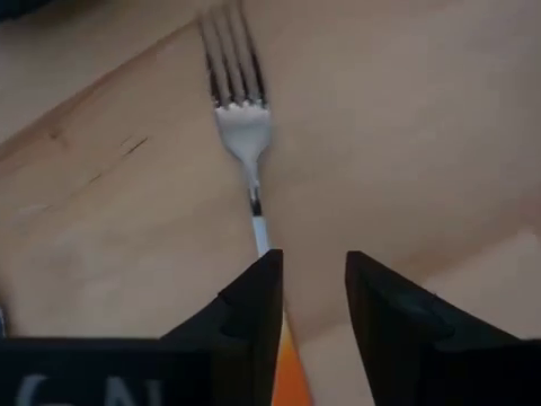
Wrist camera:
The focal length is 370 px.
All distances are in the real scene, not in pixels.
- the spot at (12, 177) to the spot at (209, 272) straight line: 9.1 cm
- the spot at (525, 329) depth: 14.9 cm
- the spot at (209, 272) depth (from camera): 15.6 cm
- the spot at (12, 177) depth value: 15.6 cm
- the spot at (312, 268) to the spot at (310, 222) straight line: 2.0 cm
